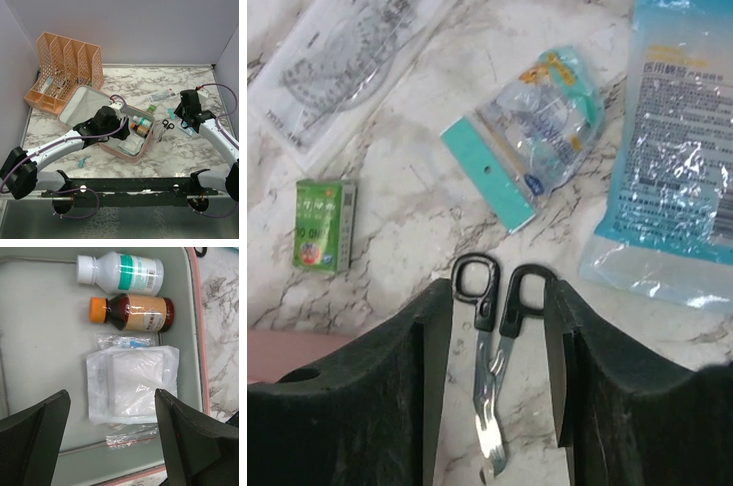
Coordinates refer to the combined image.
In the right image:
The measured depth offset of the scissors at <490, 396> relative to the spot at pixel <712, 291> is 1.7 inches.
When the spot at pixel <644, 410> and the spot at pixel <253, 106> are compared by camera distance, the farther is the spot at pixel <253, 106>.
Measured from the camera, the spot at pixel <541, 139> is 10.2 inches away.
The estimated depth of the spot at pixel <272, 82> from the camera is 12.3 inches.
